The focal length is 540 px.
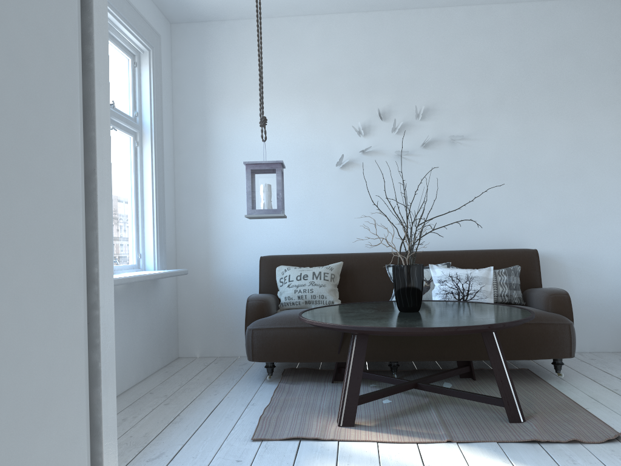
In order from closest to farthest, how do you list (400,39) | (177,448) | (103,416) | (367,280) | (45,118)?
(45,118), (103,416), (177,448), (367,280), (400,39)

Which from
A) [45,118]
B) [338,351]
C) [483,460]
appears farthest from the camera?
[338,351]

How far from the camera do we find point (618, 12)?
4259 mm

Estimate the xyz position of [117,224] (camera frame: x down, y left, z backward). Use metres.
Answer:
(-0.12, 1.29, -3.59)

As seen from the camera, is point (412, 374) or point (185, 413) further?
point (412, 374)

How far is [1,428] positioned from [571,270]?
4442 millimetres

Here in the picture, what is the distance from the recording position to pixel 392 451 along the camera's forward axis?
7.56 feet

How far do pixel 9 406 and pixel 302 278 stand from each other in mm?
3467

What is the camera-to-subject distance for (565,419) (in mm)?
2636

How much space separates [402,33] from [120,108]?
2.31 meters

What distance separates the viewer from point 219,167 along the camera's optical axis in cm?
449

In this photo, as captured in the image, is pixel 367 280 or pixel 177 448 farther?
pixel 367 280

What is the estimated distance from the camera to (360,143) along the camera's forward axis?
441 cm

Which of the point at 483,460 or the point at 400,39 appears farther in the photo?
the point at 400,39

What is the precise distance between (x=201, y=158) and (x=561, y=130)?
2.93 meters

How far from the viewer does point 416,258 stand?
4.13 m

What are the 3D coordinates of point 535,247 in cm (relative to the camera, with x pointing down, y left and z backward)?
(4, -179, -429)

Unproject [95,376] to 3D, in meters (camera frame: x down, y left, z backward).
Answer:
(0.18, 0.28, -0.71)

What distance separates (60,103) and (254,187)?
2.48 meters

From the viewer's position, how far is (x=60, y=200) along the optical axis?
614 millimetres

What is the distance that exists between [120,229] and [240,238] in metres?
1.09

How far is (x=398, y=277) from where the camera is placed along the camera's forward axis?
304 cm

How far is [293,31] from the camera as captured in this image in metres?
4.46
